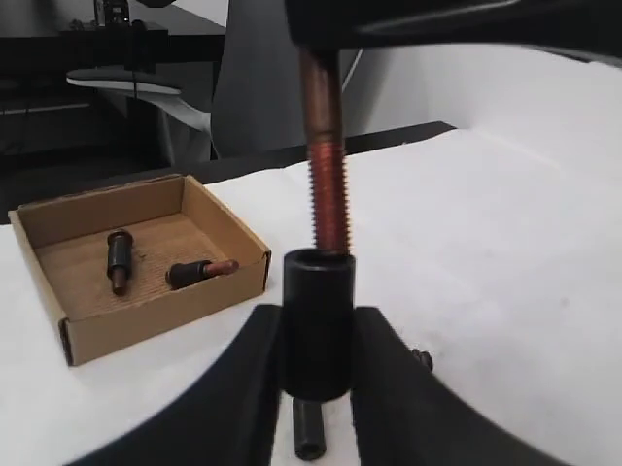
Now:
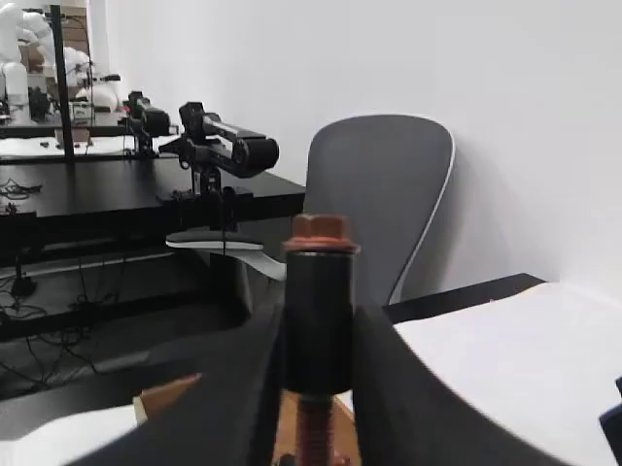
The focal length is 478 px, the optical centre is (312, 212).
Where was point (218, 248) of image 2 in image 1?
[128, 89]
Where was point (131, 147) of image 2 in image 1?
out of view
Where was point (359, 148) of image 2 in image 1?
out of view
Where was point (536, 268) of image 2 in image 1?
[452, 116]
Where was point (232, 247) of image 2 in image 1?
[145, 89]
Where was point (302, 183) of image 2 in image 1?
[222, 23]
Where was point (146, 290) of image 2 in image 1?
[56, 141]
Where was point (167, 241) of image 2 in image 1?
[68, 78]
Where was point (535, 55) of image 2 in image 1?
out of view
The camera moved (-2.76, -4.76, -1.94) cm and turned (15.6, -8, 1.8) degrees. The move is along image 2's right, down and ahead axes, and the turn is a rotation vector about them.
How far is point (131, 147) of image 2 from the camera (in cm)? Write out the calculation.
Same point in image 1: out of view, so can't triangulate
Estimated depth ≈ 201.3 cm
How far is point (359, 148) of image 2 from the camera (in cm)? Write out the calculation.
Same point in image 1: out of view, so can't triangulate
Estimated depth ≈ 112.0 cm
